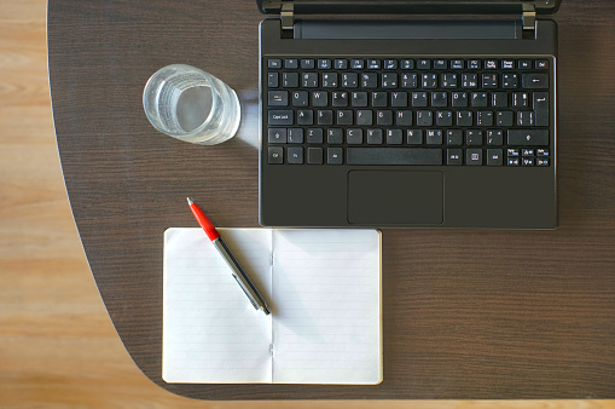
Q1. the notebook lined page at pixel x=215, y=309 how wide
Use centimeters.
A1. Something like 10.3 centimeters.

Q2. how wide would u say the red pen is
Use centimeters.
A2. Something like 0.9 centimeters.

Q3. Quick check: width of the glass of water (centimeters)?
A3. Best guess: 6.8 centimeters.

Q4. how big is the notebook lined page at pixel x=215, y=309 lengthwise
Use centimeters.
A4. Somewhere around 14.8 centimeters.

Q5. Now find how far the open notebook at pixel x=295, y=297 is from the notebook lined page at pixel x=215, y=309. Use centimeters.
A5. approx 7.8 centimeters

Q6. real length of the spacebar key at pixel x=394, y=156 (centimeters)?
A6. Around 8.8 centimeters long.

Q7. Which would measure longer end to end, the red pen or the open notebook?
A7. The open notebook is bigger in reality.

